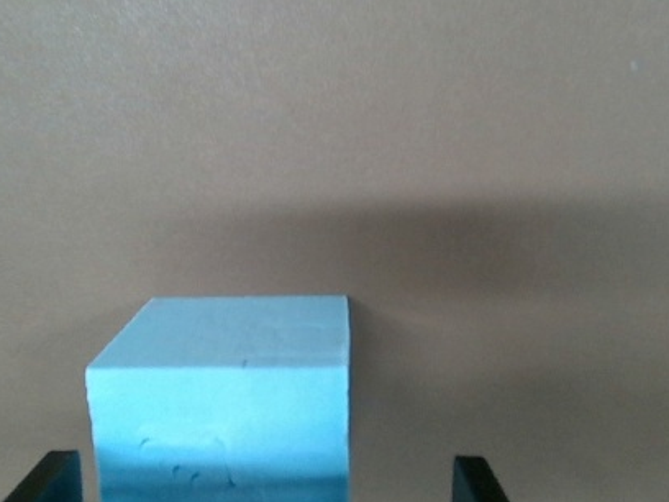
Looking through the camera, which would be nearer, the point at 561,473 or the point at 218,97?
the point at 218,97

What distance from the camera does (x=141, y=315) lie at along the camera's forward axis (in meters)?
0.174

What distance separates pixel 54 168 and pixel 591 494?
0.196m

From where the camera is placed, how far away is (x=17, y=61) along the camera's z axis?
0.175 metres

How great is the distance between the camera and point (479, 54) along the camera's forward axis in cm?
17.9

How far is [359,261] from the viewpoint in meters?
0.190

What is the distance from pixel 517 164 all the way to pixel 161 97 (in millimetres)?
104

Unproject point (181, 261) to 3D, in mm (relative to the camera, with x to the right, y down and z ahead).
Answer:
(-46, 3, 189)

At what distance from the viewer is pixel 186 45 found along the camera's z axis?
176 mm

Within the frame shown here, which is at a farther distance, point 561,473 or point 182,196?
point 561,473

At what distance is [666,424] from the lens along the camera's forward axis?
0.204 metres

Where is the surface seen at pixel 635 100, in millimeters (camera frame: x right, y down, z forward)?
(86, -43, 182)

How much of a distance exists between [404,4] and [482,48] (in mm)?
25

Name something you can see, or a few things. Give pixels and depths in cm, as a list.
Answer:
- blue block [225,450]: 13.8 cm

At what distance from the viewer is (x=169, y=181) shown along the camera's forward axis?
18.4cm

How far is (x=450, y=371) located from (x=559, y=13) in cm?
10.9

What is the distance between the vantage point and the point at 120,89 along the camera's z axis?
0.178 m

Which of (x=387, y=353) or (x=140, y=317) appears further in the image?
(x=387, y=353)
